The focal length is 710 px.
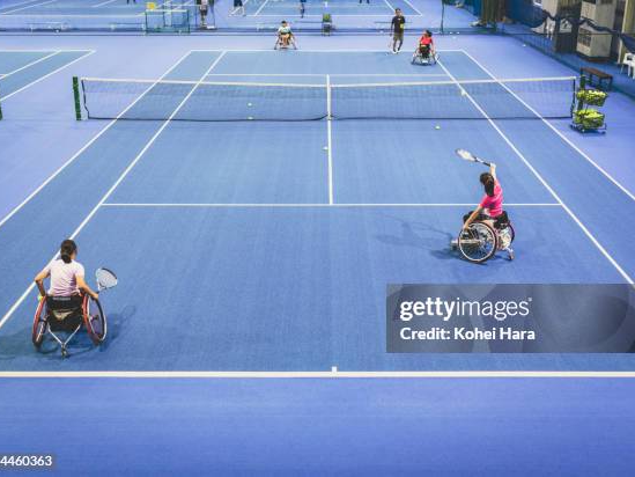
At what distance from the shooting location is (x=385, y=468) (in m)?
7.24

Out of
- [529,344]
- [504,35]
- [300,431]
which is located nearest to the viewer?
[300,431]

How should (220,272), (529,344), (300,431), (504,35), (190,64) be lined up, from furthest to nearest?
(504,35)
(190,64)
(220,272)
(529,344)
(300,431)

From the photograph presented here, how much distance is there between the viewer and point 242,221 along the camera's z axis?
13.4 m

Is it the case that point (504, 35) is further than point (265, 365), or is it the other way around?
point (504, 35)

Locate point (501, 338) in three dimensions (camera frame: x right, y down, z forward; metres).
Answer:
(2.46, 1.34, 9.46)

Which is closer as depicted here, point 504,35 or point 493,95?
point 493,95

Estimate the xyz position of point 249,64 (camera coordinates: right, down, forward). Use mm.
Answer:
(-2677, -6831, 27802)

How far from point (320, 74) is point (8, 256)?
16057mm

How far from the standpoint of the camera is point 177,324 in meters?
9.92

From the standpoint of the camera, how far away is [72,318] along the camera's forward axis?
893cm

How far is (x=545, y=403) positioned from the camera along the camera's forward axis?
8192 millimetres

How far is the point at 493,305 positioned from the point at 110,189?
860 centimetres

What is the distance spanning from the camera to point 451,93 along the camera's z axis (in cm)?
2316

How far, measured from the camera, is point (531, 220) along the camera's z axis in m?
13.3

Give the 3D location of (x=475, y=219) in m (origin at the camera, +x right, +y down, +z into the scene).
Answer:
(2.60, -0.31, 11.59)

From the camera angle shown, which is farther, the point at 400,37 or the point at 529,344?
the point at 400,37

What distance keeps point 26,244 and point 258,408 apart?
643 centimetres

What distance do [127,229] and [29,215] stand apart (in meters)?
2.19

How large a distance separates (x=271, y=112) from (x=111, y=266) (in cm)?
1034

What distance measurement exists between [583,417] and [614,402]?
56 cm

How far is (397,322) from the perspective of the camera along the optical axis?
10.0 metres

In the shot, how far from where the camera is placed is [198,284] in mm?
11061
